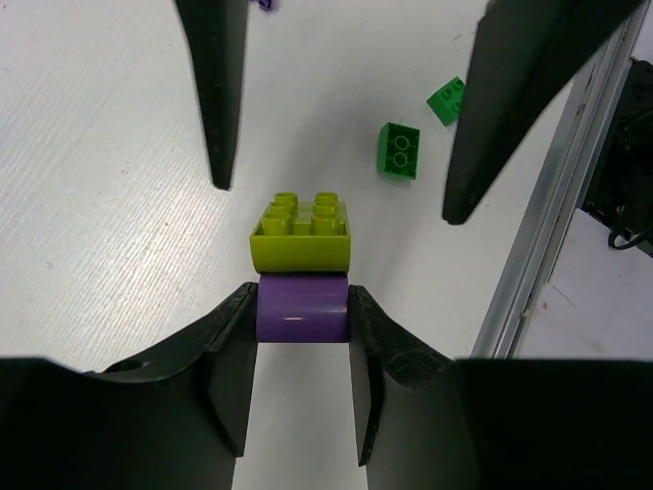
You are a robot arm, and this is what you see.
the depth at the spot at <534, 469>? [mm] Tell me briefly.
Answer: The range from the camera to the spot at <534, 469> is 29 mm.
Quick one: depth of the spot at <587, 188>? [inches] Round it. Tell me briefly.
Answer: The spot at <587, 188> has a depth from the camera of 16 in.
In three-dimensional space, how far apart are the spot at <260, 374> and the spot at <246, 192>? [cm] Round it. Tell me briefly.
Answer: The distance separating the spot at <260, 374> and the spot at <246, 192> is roughly 15 cm.
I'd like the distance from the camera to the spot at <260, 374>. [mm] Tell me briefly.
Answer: The estimated depth of the spot at <260, 374> from the camera is 325 mm.
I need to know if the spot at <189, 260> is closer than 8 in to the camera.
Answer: No.
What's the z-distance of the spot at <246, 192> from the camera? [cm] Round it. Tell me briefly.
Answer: The distance between the lens and the spot at <246, 192> is 34 cm.
